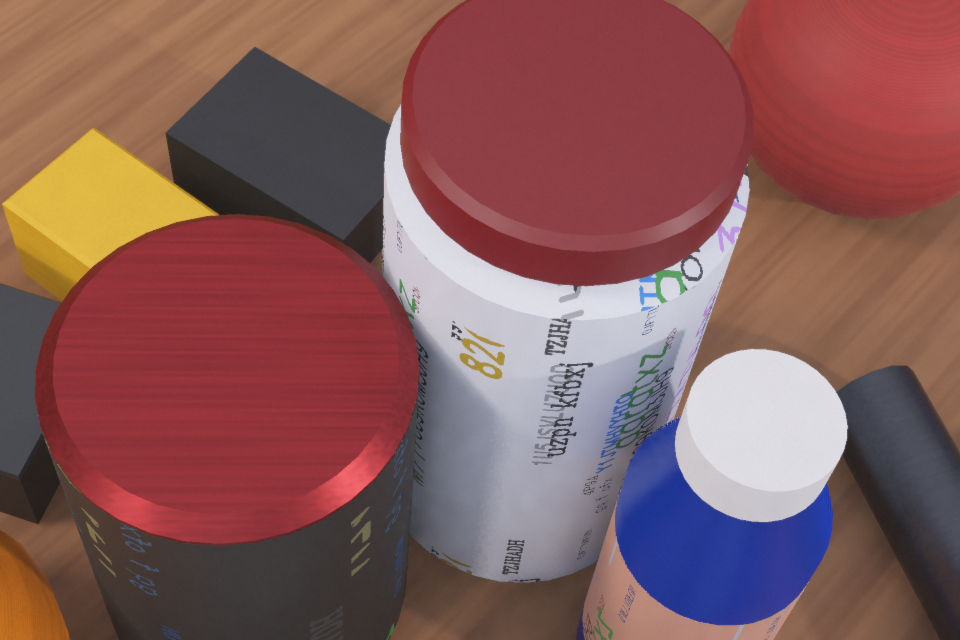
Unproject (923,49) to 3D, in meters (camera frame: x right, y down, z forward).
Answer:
(0.115, -0.070, 0.407)

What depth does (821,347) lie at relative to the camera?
0.442 meters

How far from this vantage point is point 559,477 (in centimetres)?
34.3

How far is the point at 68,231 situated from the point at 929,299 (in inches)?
9.53

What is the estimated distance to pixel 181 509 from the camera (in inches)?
11.19

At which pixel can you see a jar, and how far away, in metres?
[555, 260], 0.277 metres

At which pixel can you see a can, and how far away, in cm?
[236, 432], 29.3 cm

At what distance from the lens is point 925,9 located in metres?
0.410

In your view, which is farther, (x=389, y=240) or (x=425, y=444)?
(x=425, y=444)

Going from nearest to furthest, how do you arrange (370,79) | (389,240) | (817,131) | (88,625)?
1. (389,240)
2. (88,625)
3. (817,131)
4. (370,79)

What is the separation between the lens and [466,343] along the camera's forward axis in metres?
0.305

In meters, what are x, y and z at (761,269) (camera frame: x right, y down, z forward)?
(0.082, -0.015, 0.455)

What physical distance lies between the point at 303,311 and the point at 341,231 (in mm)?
116

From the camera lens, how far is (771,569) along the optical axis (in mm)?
305

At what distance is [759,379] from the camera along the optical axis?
29.5cm

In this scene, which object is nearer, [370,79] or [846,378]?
[846,378]

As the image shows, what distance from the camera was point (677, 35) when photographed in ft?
0.983

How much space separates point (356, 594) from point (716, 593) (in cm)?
7.7
